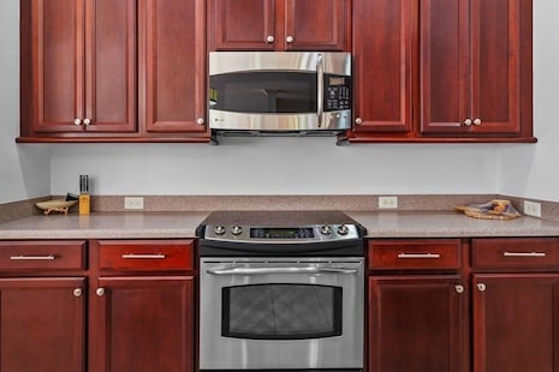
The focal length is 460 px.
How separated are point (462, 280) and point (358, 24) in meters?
1.46

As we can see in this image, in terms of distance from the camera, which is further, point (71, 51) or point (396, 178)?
point (396, 178)

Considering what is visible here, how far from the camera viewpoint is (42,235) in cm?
215

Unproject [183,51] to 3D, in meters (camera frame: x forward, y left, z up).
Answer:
(2.50, 0.53, 0.75)

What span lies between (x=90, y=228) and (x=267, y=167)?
3.78ft

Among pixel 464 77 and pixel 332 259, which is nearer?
pixel 332 259

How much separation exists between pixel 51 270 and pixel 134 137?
0.82 meters

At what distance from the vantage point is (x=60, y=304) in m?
2.18

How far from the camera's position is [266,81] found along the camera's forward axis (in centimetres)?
247

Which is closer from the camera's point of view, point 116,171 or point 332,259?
point 332,259

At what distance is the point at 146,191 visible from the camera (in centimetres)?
289

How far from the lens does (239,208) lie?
114 inches

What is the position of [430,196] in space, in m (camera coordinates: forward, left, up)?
(2.98, -0.98, -0.06)

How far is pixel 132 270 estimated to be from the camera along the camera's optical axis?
219 cm

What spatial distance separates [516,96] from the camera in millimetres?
2616

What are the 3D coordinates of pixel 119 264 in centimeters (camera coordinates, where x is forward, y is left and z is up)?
(219, 77, -38)

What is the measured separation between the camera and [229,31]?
2485 millimetres

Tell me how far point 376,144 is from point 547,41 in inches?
42.2

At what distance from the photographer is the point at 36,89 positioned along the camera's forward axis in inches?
98.0

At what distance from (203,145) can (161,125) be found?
1.37ft

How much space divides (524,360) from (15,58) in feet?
10.1
